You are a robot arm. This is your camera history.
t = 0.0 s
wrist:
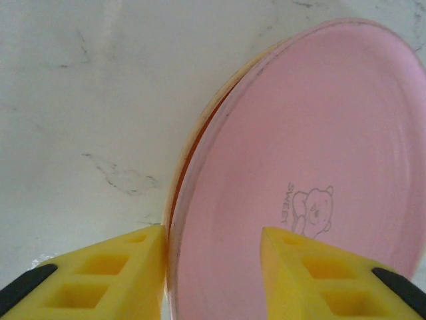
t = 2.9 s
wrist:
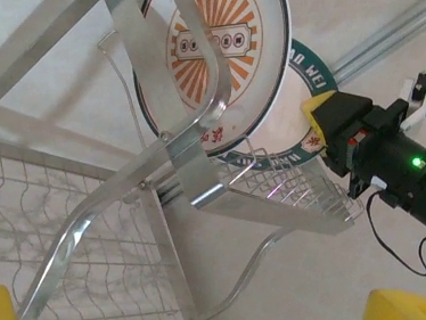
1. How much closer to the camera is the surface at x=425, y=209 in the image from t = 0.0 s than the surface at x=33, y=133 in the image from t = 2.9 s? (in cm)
51.2 centimeters
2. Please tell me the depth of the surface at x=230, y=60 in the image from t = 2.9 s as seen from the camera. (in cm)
37.3 centimeters
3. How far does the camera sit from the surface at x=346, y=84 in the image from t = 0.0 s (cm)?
14.2 centimeters
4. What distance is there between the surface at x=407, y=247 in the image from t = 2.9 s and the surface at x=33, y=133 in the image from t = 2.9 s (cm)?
62.4 centimeters
